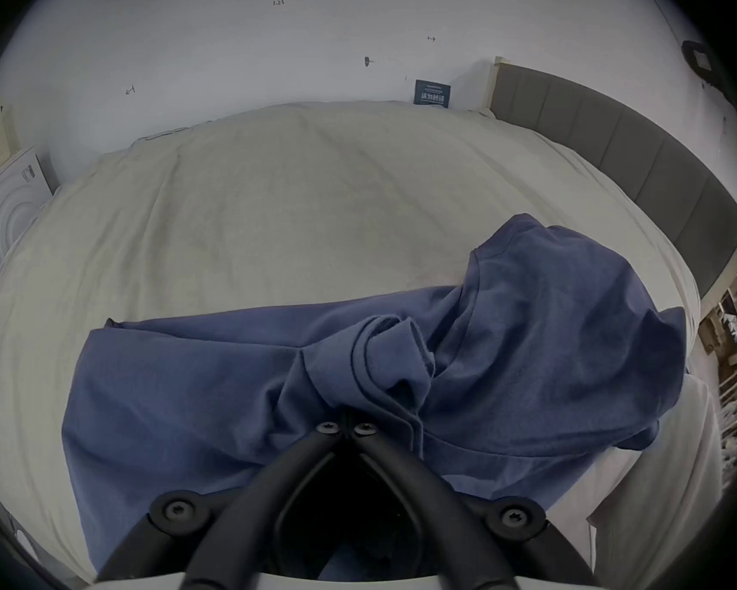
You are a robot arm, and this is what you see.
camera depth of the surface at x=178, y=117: 62.2 cm.
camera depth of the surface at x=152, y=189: 24.0 cm.
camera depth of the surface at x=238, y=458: 8.9 cm.
